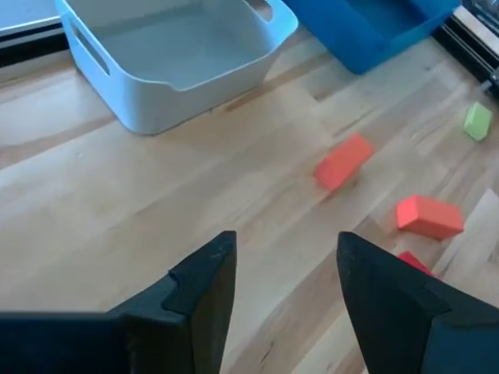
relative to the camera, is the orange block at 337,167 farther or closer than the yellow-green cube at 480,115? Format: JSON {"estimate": "closer"}
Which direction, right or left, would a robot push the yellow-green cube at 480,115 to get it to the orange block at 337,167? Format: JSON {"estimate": "left"}
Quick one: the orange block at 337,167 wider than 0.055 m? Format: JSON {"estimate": false}
